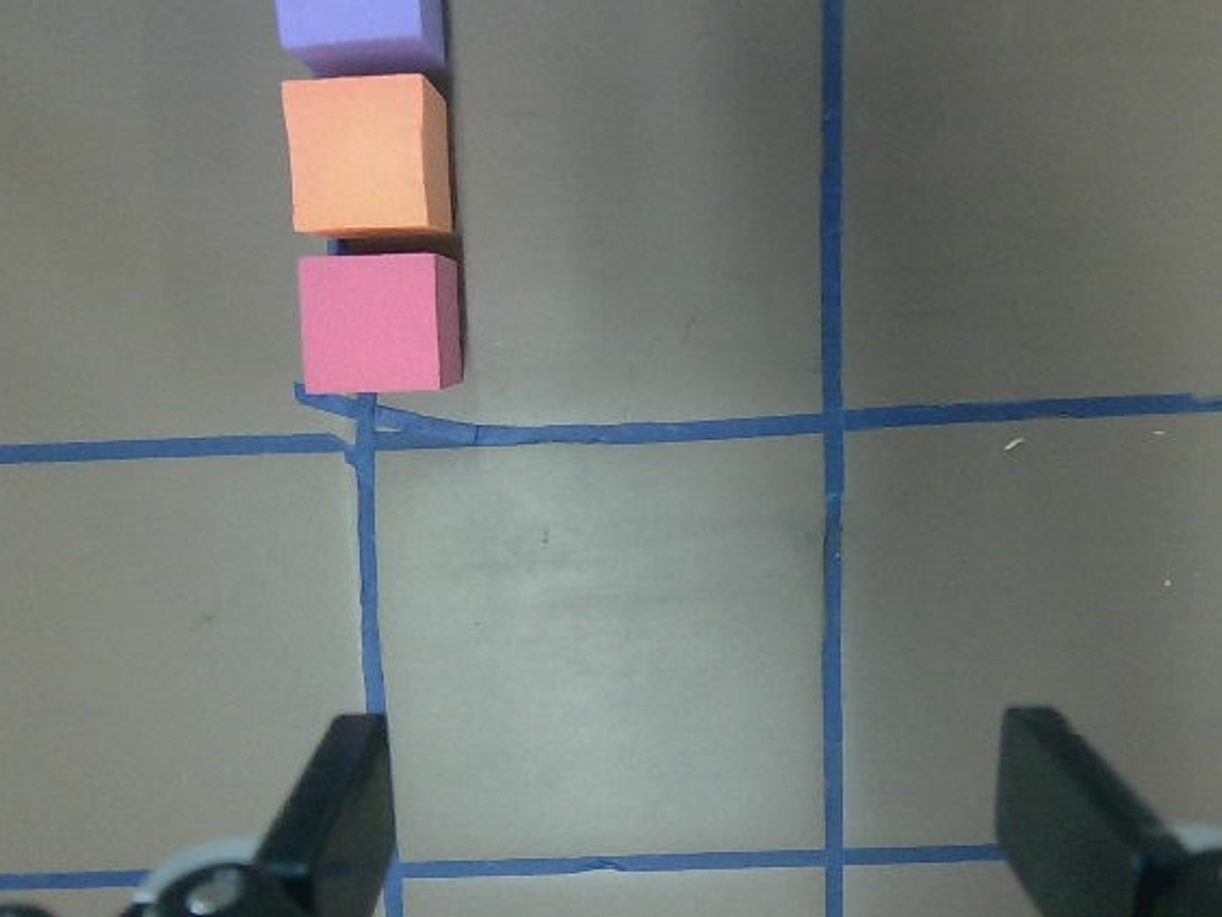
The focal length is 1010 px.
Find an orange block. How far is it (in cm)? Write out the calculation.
Pixel: (371, 137)
Edges: (363, 76), (372, 236)
Size in the image = √((372 - 363)² + (236 - 76)²) = 160 px
True size ≈ 6.5 cm
Distance = focal length × true size / size in the image = 1010 × 6.5 / 160 = 41.0 cm
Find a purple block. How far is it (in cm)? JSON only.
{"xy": [352, 14], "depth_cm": 41.4}
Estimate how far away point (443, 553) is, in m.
0.52
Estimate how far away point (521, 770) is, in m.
0.54
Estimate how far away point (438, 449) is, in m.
0.51
